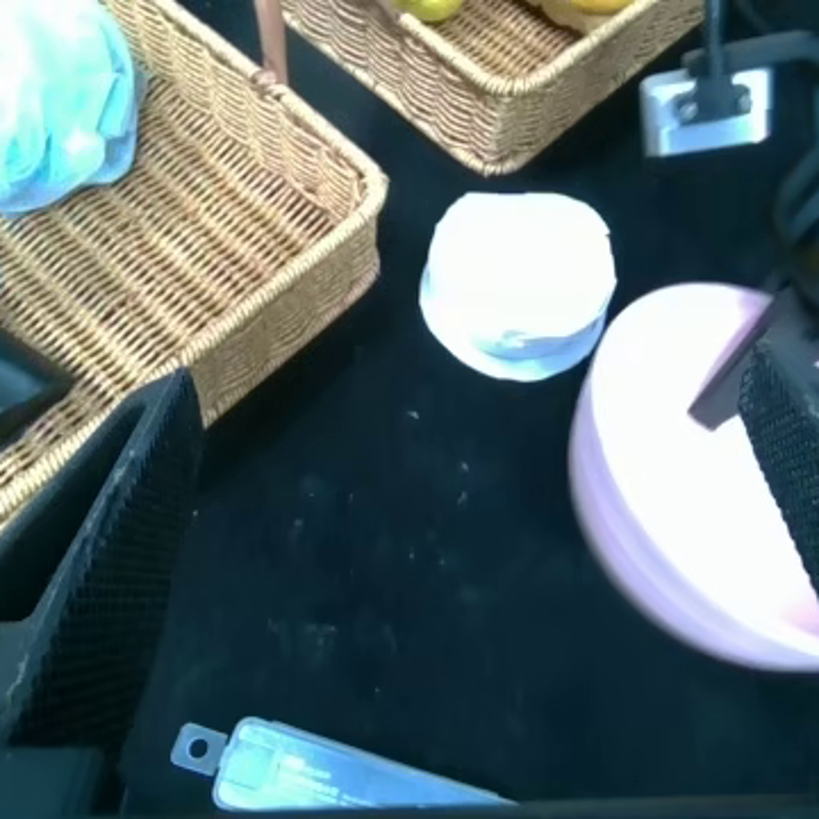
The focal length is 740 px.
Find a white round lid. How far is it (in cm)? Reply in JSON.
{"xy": [519, 278], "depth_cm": 37.0}
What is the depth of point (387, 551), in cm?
34.3
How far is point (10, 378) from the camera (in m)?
0.297
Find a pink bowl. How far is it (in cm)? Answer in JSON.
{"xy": [724, 501], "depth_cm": 31.3}
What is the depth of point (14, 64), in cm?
30.7
